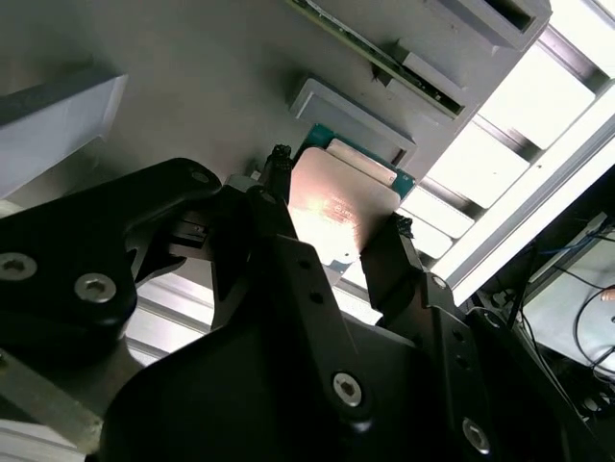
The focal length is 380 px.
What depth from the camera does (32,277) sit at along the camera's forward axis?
61mm

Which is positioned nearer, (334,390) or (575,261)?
(334,390)

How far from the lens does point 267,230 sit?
0.095 metres

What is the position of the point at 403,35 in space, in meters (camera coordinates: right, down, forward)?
(0.040, -0.079, 0.155)

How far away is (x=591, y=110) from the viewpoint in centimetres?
17.9

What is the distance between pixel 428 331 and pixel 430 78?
0.321 feet

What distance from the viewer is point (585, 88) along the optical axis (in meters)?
0.174

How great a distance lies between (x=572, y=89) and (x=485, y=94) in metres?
0.043

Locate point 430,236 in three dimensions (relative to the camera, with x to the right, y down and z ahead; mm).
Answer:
(71, 4, 217)

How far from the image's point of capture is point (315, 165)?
0.444 feet

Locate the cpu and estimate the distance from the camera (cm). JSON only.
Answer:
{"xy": [336, 207], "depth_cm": 14.5}

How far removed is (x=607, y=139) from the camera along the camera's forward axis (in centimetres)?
18.7

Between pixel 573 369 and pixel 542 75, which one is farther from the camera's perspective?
pixel 573 369

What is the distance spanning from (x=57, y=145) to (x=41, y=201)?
78mm

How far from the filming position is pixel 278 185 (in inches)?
4.85

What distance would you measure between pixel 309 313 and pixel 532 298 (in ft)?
4.354

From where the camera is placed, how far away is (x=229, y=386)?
6.3cm

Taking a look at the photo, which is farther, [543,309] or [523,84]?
[543,309]
